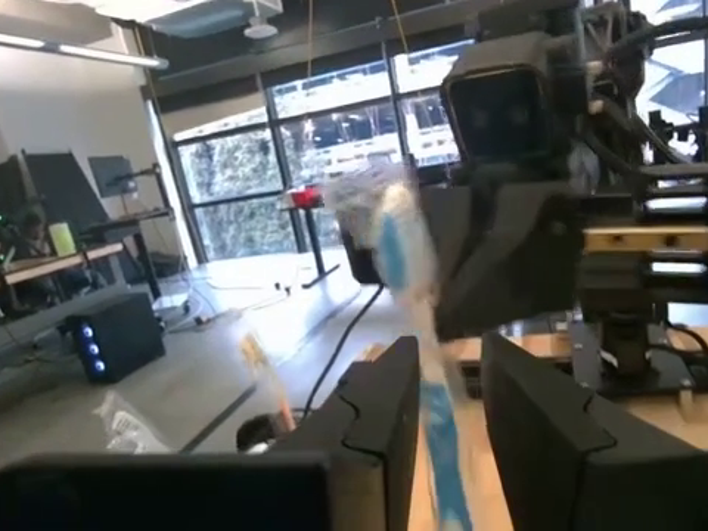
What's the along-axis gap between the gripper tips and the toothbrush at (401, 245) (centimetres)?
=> The axial distance from the jaws to the toothbrush at (401, 245) is 3.8 centimetres.
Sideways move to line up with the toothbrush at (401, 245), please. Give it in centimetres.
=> Laterally, the toothbrush at (401, 245) lies away from the gripper tips by 1.3 centimetres to the left.
